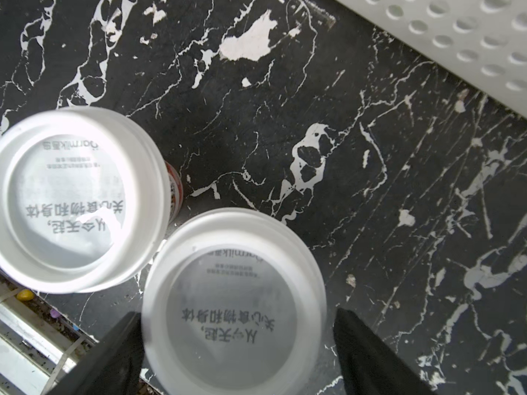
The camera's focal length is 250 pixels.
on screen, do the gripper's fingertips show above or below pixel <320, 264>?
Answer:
below
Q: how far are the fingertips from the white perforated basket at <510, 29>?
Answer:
0.165 m
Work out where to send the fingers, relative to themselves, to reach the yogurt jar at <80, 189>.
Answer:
left: 0.068 m / up: 0.039 m / forward: 0.028 m
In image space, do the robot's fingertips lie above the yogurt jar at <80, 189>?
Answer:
no
